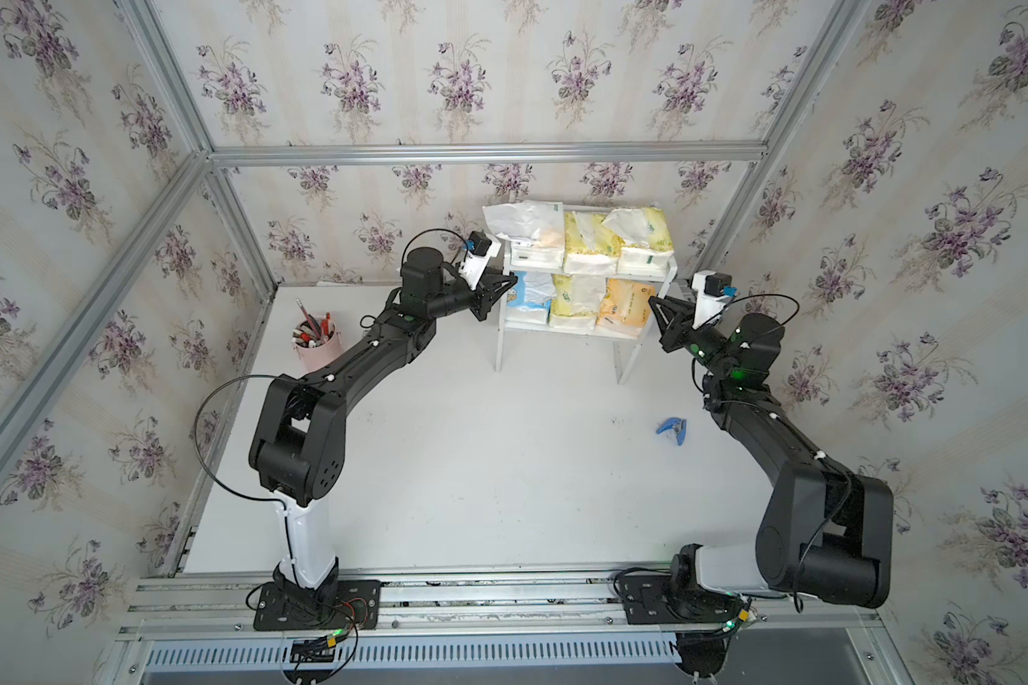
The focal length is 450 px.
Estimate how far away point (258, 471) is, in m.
0.53
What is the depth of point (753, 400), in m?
0.63
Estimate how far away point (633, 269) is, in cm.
77.0
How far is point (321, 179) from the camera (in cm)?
102.4
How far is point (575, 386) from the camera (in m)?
1.02
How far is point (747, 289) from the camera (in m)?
1.07
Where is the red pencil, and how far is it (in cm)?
(310, 317), 99.4 cm
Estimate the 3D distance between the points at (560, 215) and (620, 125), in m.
0.31
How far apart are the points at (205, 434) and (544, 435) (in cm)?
72.6
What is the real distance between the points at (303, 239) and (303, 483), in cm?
79.6
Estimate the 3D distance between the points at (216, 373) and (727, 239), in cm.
126.9
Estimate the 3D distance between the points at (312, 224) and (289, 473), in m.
0.76
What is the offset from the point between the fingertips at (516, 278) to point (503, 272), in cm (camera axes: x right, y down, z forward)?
-2.5, -0.9, -2.0
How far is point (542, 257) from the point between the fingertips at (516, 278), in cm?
7.5
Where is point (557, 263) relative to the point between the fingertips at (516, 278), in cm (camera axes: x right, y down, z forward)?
6.5, -2.1, -4.7
